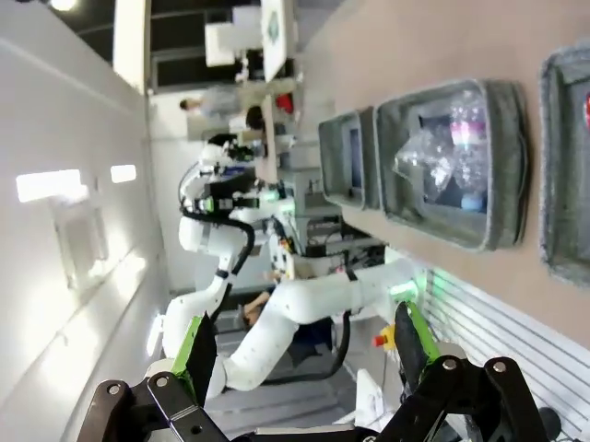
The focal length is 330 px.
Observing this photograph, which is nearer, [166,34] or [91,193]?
[91,193]

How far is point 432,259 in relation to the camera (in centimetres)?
60.2

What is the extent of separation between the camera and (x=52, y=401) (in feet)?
5.116

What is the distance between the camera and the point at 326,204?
230.0 centimetres

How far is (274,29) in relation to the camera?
168.2 centimetres

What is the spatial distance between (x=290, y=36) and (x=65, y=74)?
227.7 cm

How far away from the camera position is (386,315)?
0.933m

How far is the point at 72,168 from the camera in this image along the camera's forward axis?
2.553 metres

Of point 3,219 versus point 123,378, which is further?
point 123,378

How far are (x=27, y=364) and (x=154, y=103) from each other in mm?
5096

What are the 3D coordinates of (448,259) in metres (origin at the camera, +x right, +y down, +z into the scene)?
(0.275, 0.049, 0.550)

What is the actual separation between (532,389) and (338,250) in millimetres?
1989

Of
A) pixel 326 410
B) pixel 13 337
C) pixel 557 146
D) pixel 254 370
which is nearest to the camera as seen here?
pixel 557 146

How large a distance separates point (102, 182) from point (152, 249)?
1.832 m

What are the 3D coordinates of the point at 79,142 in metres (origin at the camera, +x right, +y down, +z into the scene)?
(-2.069, -0.865, 2.747)

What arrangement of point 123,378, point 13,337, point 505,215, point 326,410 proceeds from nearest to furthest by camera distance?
point 505,215, point 13,337, point 123,378, point 326,410

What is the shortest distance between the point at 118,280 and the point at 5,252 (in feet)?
6.104

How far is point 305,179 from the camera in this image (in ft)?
7.597

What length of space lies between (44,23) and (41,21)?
0.069m

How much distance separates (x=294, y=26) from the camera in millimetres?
1610

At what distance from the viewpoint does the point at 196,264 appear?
5.897 meters

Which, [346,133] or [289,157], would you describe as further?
[289,157]

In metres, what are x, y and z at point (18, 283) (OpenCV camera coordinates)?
(-1.684, 0.320, 1.567)
